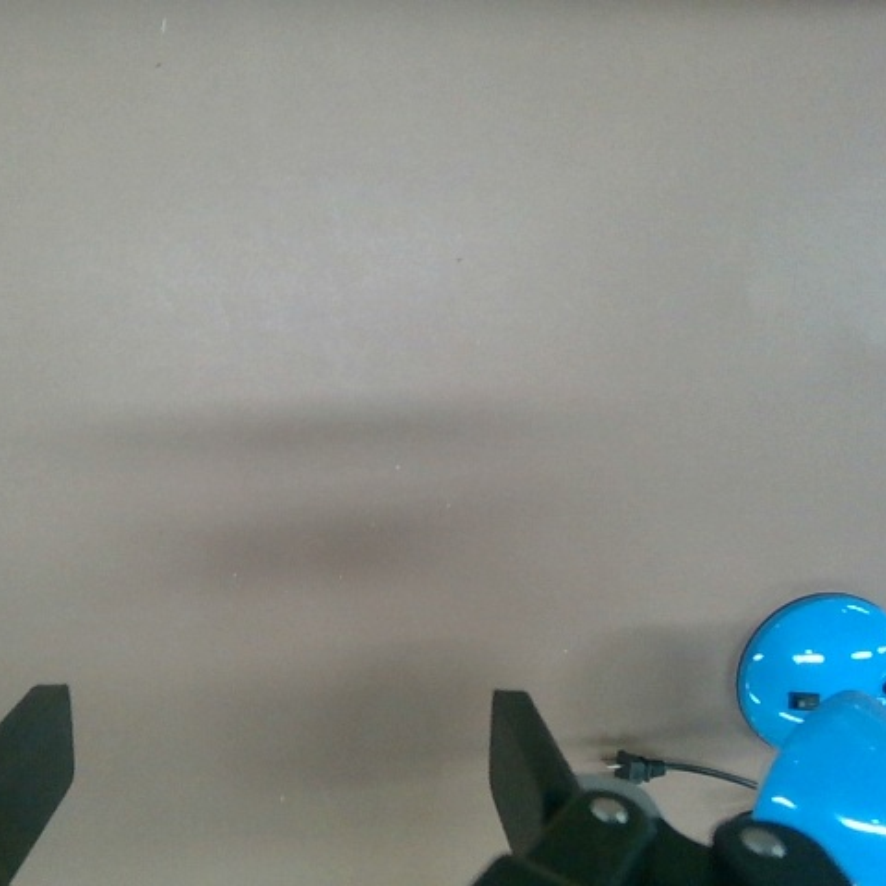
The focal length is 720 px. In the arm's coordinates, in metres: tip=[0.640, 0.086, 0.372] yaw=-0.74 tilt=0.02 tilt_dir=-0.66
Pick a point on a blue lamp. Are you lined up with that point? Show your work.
Blue lamp: at (831, 711)
Going straight down, the gripper lands at: (305, 468)
Offset right in the image ≈ 0.270 m
Offset up in the image ≈ -0.103 m
Image right, in the arm's axes = (cos(yaw), sin(yaw)) = (cos(-0.74), sin(-0.74)) = (0.738, -0.674)
Image up, in the arm's axes = (-sin(yaw), cos(yaw)) = (0.674, 0.738)
Move = offset right * image right + offset up * image up = 0.270 * (0.738, -0.674) + (-0.103) * (0.674, 0.738) = (0.130, -0.258) m
New position = tip + move = (0.640, 0.086) + (0.130, -0.258) = (0.770, -0.172) m
Length of the move = sqrt(0.130^2 + (-0.258)^2) = 0.289 m
Lined up (within 0.02 m)? 0.289 >= 0.02, so no
